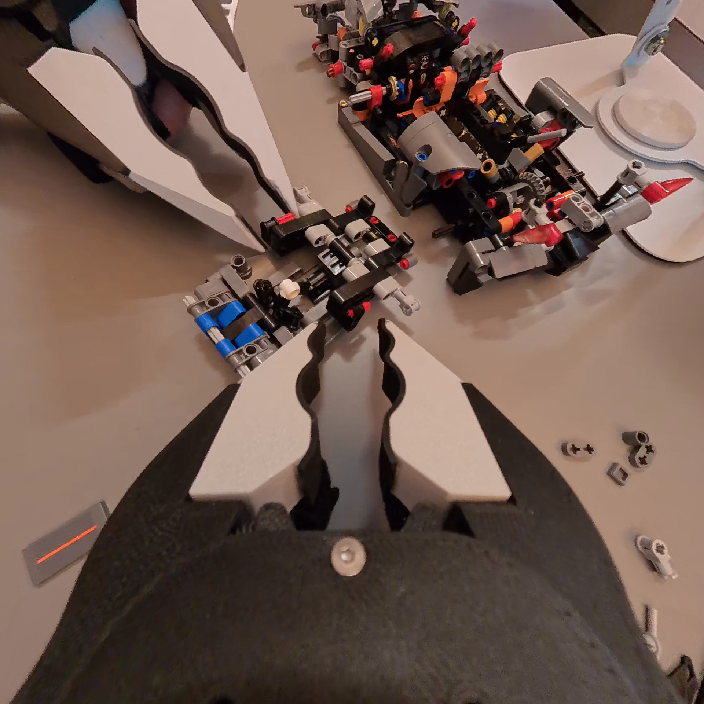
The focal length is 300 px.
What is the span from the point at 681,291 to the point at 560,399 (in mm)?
123

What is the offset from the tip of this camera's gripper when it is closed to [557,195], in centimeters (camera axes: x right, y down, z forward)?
(13.3, -8.7, 3.9)

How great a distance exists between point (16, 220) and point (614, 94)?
0.444 metres

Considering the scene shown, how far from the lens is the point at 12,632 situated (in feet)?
0.386

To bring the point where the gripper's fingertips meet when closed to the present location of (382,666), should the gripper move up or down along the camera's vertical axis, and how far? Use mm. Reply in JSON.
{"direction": "down", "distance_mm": 56}

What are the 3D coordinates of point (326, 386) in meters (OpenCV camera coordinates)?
(-0.014, 0.019, 0.159)

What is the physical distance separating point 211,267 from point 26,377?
0.348 ft

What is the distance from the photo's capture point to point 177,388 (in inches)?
6.04

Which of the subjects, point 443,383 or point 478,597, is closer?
point 478,597

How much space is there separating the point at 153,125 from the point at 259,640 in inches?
8.01

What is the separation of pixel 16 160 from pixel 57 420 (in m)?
0.183

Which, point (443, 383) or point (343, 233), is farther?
point (343, 233)

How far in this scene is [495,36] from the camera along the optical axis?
0.274 meters

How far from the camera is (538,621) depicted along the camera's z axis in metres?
0.043

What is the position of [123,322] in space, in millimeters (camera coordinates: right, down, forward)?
(-126, -16, 163)

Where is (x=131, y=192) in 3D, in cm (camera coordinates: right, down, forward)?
(-14.3, -10.3, 19.1)

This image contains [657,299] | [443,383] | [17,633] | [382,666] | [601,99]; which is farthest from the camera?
[601,99]

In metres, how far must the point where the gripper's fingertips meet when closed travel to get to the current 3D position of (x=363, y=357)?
0.023

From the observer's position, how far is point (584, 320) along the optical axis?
0.595 feet

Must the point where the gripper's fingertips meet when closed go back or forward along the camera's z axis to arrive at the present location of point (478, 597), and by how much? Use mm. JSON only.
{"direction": "back", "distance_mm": 108}

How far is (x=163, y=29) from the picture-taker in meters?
0.120

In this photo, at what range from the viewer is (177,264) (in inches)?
6.97

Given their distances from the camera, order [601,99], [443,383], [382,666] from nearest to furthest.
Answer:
[382,666]
[443,383]
[601,99]

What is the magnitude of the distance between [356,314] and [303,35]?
283 mm

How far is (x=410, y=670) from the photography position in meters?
0.038

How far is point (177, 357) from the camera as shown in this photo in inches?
6.25

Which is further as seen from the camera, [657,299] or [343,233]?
[657,299]
